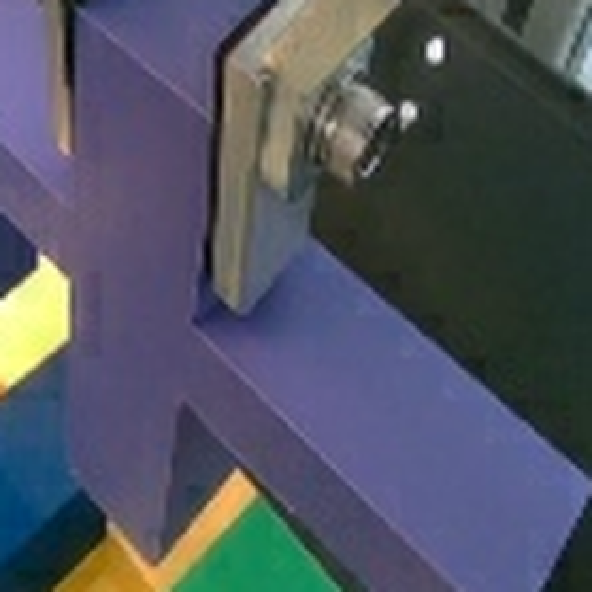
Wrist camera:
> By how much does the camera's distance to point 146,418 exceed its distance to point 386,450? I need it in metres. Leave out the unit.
0.026
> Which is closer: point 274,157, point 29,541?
point 274,157
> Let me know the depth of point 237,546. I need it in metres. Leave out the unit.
0.248
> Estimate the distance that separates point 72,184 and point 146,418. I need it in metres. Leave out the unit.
0.039
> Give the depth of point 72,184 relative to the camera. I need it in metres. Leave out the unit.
0.147
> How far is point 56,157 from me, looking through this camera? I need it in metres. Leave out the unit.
0.157
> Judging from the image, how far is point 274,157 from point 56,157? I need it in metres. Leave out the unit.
0.060
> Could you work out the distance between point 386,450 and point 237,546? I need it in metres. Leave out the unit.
0.121
